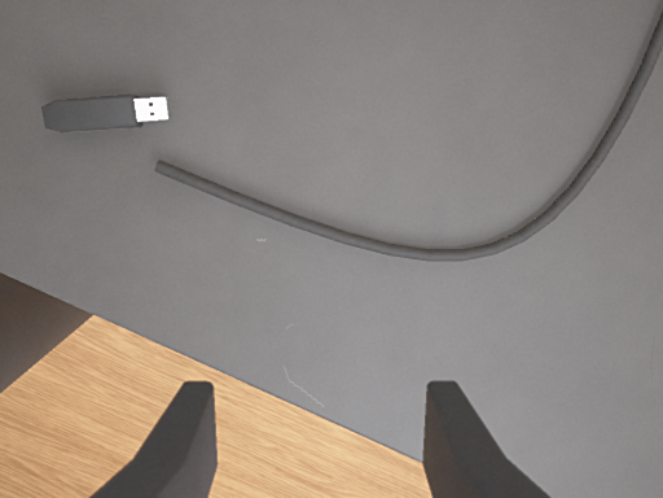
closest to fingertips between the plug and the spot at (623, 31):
The plug
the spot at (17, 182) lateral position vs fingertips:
4.8 inches to the left
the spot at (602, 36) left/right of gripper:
Right
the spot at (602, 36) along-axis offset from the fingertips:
5.1 inches
